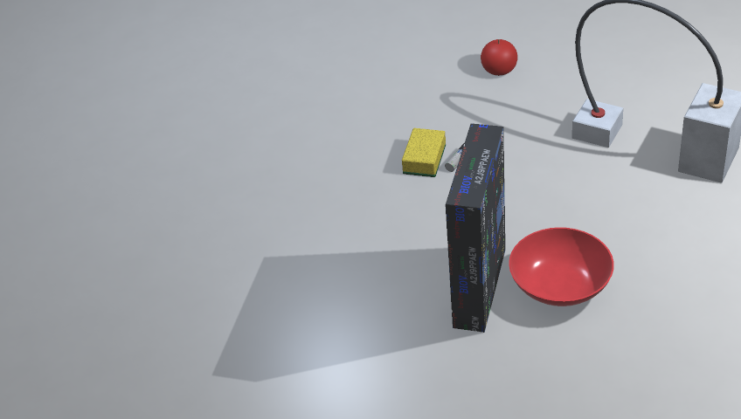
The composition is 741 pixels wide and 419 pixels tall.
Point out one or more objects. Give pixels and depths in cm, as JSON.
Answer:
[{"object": "box", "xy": [476, 226], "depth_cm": 194.9}]

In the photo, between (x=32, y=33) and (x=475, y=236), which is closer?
(x=475, y=236)

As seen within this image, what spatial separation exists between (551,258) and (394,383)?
380 mm

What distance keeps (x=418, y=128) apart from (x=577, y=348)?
60.6 cm

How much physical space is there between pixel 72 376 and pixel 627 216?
102.2cm

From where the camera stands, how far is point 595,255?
86.10 inches

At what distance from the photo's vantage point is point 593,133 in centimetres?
242.6

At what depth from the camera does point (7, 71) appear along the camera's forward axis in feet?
9.172

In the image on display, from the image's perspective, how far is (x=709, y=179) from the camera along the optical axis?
2340mm

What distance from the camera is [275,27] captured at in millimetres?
2833

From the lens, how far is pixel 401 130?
2527 millimetres

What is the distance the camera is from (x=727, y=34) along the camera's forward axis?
8.762ft

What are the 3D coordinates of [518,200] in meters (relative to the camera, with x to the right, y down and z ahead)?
(0.276, -0.017, 2.347)

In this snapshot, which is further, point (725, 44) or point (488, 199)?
point (725, 44)

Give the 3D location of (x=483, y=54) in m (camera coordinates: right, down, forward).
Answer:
(0.234, -0.321, 2.602)

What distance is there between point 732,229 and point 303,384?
817 millimetres

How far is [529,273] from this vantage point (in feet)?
7.191

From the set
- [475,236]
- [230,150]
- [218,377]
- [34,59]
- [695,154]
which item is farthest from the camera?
[34,59]
